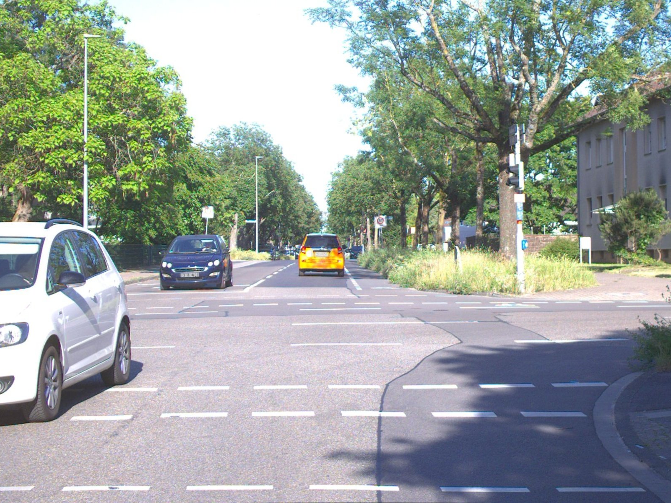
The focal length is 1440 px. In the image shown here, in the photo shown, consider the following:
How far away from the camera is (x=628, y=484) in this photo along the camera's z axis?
859 cm

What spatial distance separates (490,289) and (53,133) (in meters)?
22.3

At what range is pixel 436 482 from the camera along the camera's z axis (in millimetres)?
8606

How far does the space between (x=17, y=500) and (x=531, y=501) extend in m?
2.85

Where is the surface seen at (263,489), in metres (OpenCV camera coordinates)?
(-0.42, 1.37, 8.35)

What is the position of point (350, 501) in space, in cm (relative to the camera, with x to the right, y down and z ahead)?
(8, 138, 801)

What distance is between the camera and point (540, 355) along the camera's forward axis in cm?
1651

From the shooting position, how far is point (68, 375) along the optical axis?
447 inches

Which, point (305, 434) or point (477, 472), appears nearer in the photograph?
point (477, 472)

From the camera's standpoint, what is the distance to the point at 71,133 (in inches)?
2007

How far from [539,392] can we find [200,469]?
4.81m

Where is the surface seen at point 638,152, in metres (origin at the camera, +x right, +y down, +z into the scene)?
(13.53, -4.39, 64.01)

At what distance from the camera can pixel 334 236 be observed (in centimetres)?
5204

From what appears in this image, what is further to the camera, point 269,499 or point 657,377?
point 657,377

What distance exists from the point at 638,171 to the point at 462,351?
4835 centimetres

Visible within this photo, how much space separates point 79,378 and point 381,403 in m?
2.54

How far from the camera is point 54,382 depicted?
11140mm

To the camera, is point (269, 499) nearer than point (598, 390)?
Yes

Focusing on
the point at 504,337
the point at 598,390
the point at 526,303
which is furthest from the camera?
the point at 526,303

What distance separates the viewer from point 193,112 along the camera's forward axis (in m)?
54.5

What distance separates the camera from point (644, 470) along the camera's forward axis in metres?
9.11

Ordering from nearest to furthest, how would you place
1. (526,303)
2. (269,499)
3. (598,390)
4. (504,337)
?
1. (269,499)
2. (598,390)
3. (504,337)
4. (526,303)

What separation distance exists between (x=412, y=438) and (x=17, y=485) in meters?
3.02
